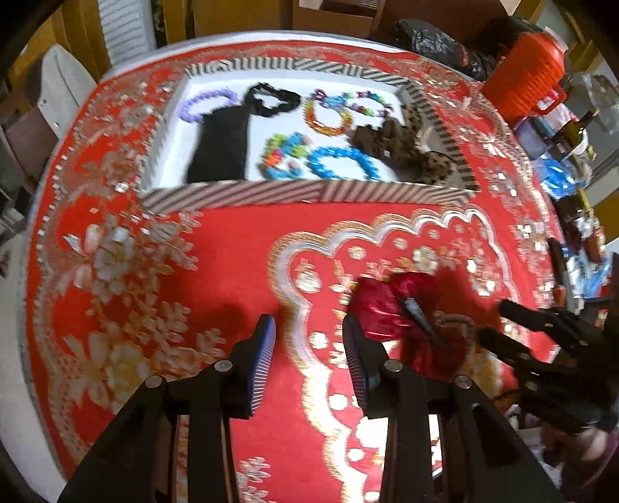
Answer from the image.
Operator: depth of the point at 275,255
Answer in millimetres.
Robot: 183
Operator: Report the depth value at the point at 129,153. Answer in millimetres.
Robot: 192
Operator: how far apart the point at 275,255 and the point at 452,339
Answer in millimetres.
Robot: 175
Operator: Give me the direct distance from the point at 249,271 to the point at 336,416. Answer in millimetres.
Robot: 128
